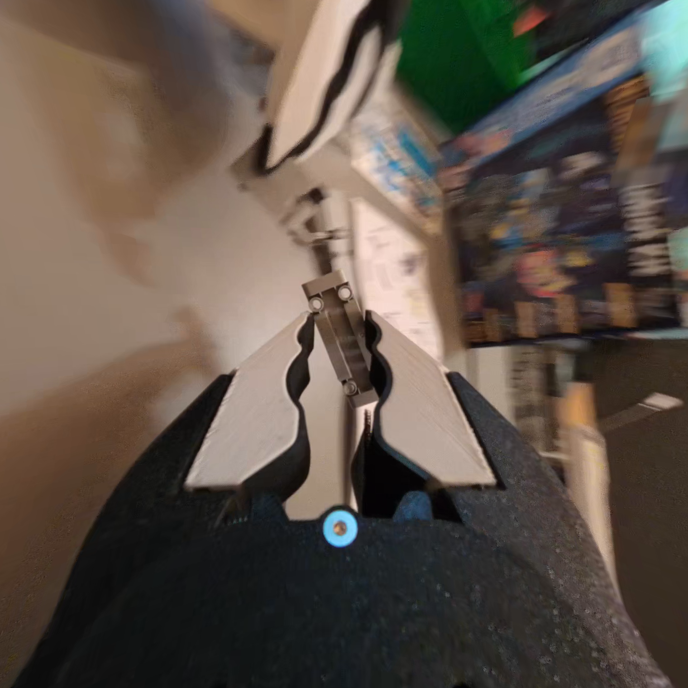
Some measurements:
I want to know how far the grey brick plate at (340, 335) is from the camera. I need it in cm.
about 15.3cm
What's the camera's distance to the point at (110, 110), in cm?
about 15.5cm
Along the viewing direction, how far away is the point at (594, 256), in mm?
about 321mm
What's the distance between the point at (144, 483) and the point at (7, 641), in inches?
about 5.0in
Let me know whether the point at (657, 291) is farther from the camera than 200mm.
yes
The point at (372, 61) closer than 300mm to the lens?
yes
